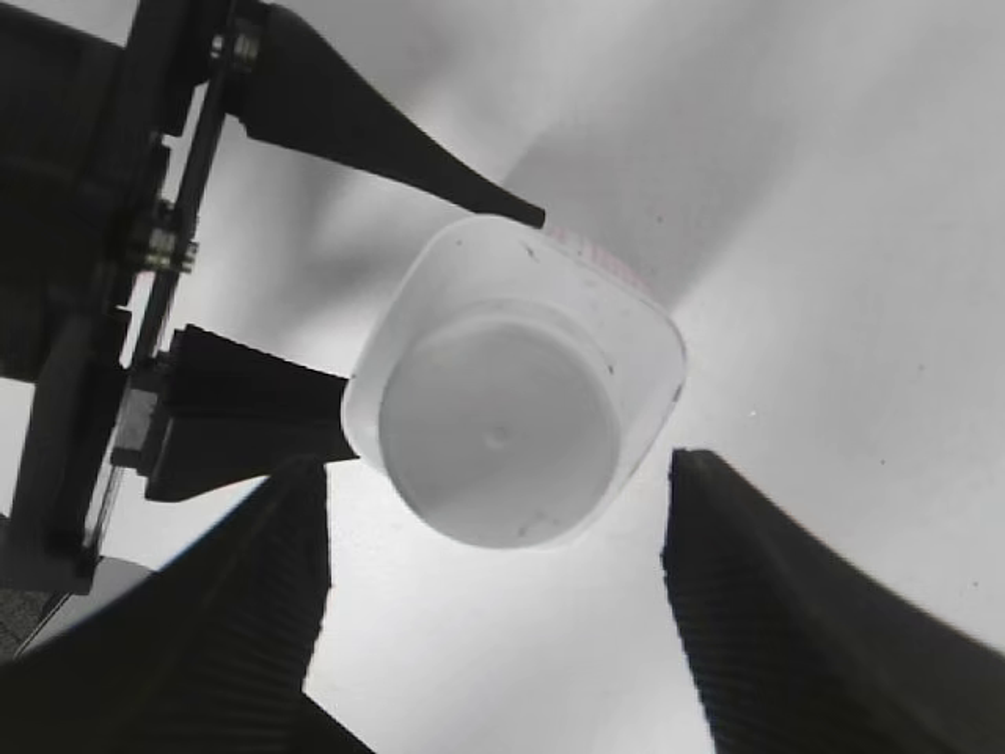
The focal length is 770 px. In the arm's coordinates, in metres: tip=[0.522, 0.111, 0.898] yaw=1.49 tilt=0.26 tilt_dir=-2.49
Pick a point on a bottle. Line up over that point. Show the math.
Bottle: pixel (628, 336)
Spot straight below the gripper: (500, 507)
Gap right in the picture ≈ 0.020 m
Gap up in the picture ≈ 0.022 m
Picture right, in the arm's axes = (cos(yaw), sin(yaw)) = (cos(1.49), sin(1.49)) = (0.081, 0.997)
Picture up, in the arm's axes = (-sin(yaw), cos(yaw)) = (-0.997, 0.081)
Move = gap right × picture right + gap up × picture up = 0.020 × (0.081, 0.997) + 0.022 × (-0.997, 0.081) = (-0.020, 0.022) m
Goal = tip + move = (0.522, 0.111) + (-0.020, 0.022) = (0.502, 0.133) m
Length of the move = √((-0.020)² + 0.022²) = 0.030 m
Lined up before the move (within 0.02 m)? 0.030 ≥ 0.02, so no
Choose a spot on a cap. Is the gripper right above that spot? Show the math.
Cap: pixel (500, 429)
Spot straight below the gripper: (500, 507)
Gap right in the picture ≈ 0.000 m
Gap up in the picture ≈ 0.012 m
Picture right, in the arm's axes = (cos(yaw), sin(yaw)) = (cos(1.49), sin(1.49)) = (0.081, 0.997)
Picture up, in the arm's axes = (-sin(yaw), cos(yaw)) = (-0.997, 0.081)
Move = gap right × picture right + gap up × picture up = 0.000 × (0.081, 0.997) + 0.012 × (-0.997, 0.081) = (-0.012, 0.001) m
Goal = tip + move = (0.522, 0.111) + (-0.012, 0.001) = (0.510, 0.112) m
Length of the move = √((-0.012)² + 0.001²) = 0.012 m
Lined up (within 0.02 m)? 0.012 < 0.02, so yes
